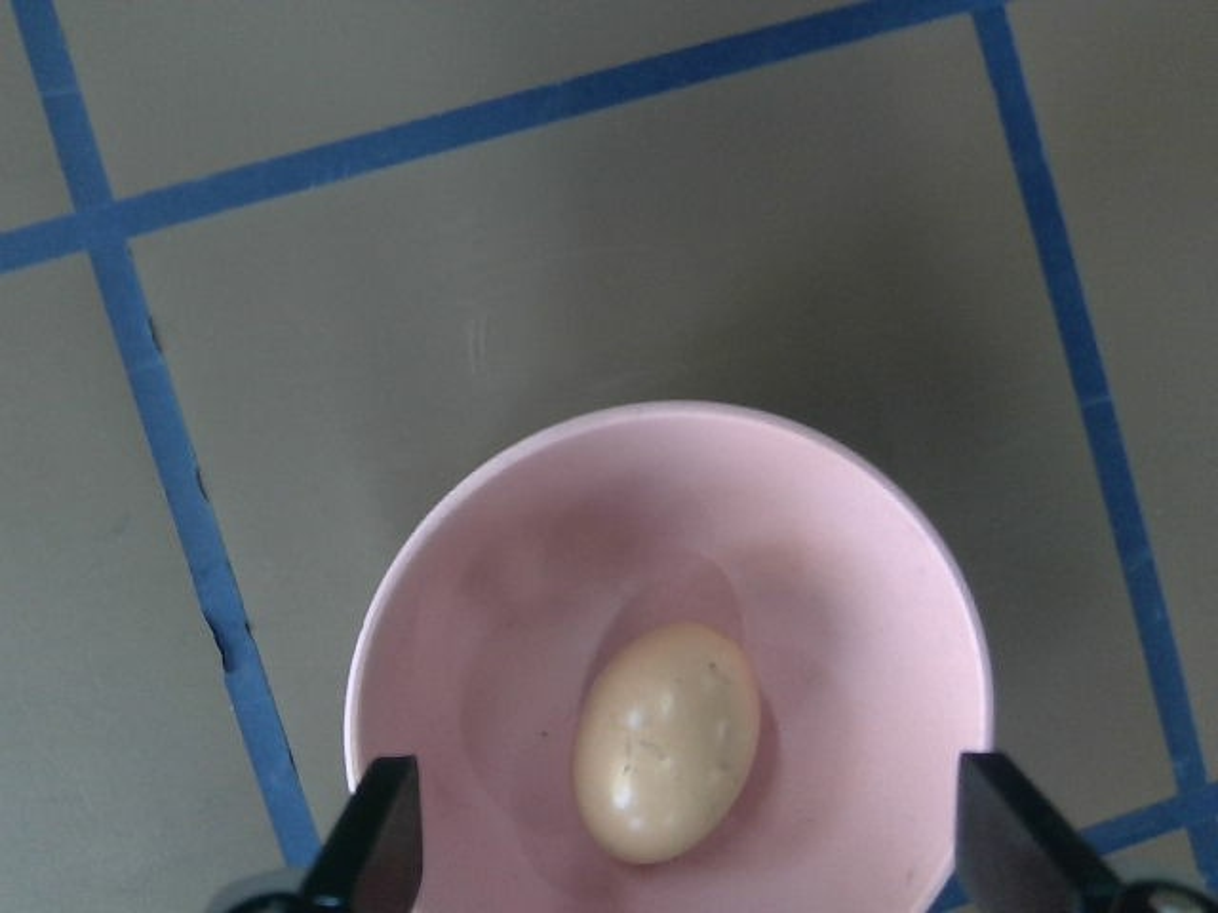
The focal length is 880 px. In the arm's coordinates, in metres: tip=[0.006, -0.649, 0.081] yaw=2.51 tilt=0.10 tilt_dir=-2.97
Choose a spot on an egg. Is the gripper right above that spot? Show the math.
Egg: pixel (670, 718)
Going straight down, the gripper lands at: (653, 699)
Error right in the image ≈ 0.004 m
Error up in the image ≈ -0.005 m
Image right, in the arm's axes = (cos(yaw), sin(yaw)) = (cos(2.51), sin(2.51)) = (-0.807, 0.590)
Image up, in the arm's axes = (-sin(yaw), cos(yaw)) = (-0.590, -0.807)
Move = error right × image right + error up × image up = 0.004 × (-0.807, 0.590) + (-0.005) × (-0.590, -0.807) = (0.000, 0.006) m
New position = tip + move = (0.006, -0.649) + (0.000, 0.006) = (0.006, -0.643) m
Length of the move = √(0.000² + 0.006²) = 0.006 m
Lined up (within 0.02 m)? 0.006 < 0.02, so yes
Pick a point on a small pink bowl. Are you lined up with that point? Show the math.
Small pink bowl: pixel (636, 518)
Going straight down, the gripper lands at: (653, 699)
Error right in the image ≈ -0.002 m
Error up in the image ≈ 0.040 m
Image right, in the arm's axes = (cos(yaw), sin(yaw)) = (cos(2.51), sin(2.51)) = (-0.807, 0.590)
Image up, in the arm's axes = (-sin(yaw), cos(yaw)) = (-0.590, -0.807)
Move = error right × image right + error up × image up = -0.002 × (-0.807, 0.590) + 0.040 × (-0.590, -0.807) = (-0.022, -0.033) m
New position = tip + move = (0.006, -0.649) + (-0.022, -0.033) = (-0.016, -0.682) m
Length of the move = √((-0.022)² + (-0.033)²) = 0.040 m
Lined up (within 0.02 m)? 0.040 ≥ 0.02, so no
